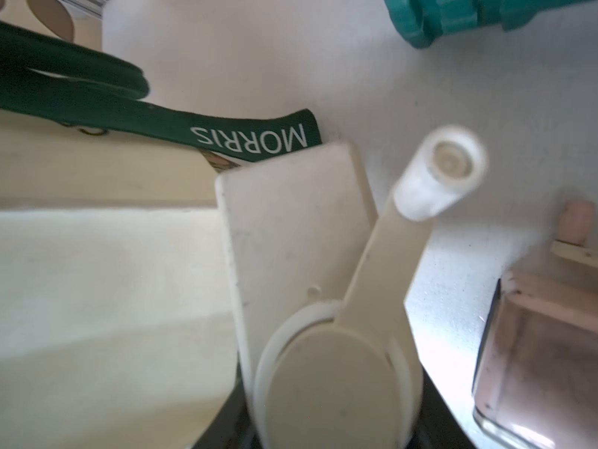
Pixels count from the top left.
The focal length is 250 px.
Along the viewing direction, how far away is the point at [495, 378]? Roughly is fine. 93 mm
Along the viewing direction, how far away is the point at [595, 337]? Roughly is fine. 73 mm
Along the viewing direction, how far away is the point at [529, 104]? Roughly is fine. 119 mm
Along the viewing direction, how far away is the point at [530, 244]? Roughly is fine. 120 mm
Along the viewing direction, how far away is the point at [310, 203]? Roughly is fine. 74 mm
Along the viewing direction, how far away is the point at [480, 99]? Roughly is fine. 133 mm
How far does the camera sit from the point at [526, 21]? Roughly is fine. 117 mm
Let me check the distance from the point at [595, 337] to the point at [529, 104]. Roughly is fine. 107 mm
